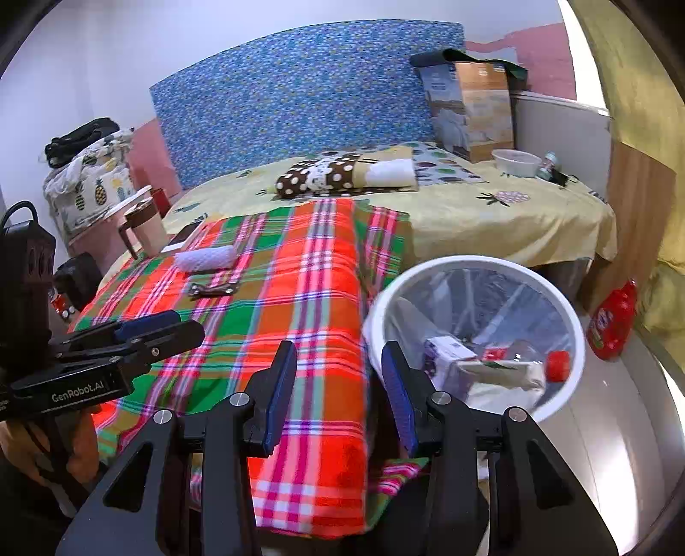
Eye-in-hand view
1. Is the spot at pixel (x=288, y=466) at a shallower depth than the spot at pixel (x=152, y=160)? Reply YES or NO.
YES.
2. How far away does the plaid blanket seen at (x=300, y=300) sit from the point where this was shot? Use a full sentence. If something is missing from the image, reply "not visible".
From where the picture was taken, the plaid blanket seen at (x=300, y=300) is about 31.7 cm away.
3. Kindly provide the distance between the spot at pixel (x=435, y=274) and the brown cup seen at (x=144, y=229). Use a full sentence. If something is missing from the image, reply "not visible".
As the crow flies, the spot at pixel (x=435, y=274) to the brown cup seen at (x=144, y=229) is 62.2 cm.
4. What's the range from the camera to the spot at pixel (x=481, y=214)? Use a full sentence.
Looking through the camera, the spot at pixel (x=481, y=214) is about 59.7 cm away.
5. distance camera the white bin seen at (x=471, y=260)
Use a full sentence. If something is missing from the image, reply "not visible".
The camera sees the white bin seen at (x=471, y=260) at a depth of 32.5 cm.
